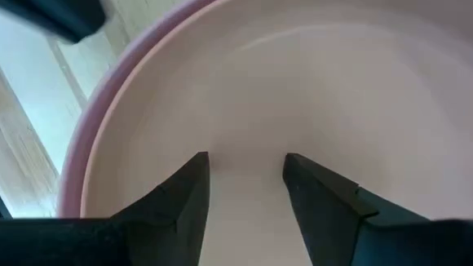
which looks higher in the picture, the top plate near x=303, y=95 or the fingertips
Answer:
The top plate near x=303, y=95.
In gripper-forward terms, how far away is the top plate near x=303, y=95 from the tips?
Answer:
Around 0.021 m.
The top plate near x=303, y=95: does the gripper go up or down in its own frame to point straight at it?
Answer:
Up.
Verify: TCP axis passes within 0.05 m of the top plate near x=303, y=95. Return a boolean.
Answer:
True
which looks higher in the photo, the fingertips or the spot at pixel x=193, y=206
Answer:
The fingertips.
